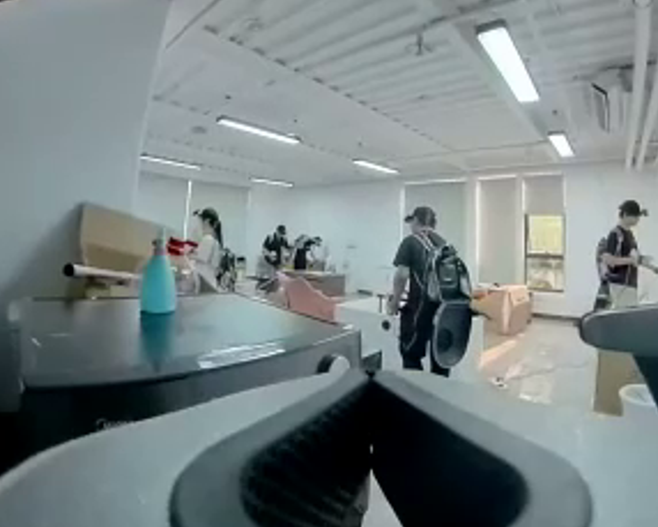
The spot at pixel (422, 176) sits 17.6 ft from the camera.
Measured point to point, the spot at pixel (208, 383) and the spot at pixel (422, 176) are 17.7 ft apart.
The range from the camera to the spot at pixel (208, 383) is 1.6 ft.
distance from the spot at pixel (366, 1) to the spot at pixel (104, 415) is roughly 8.3 ft
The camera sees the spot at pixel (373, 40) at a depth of 7.9 ft.
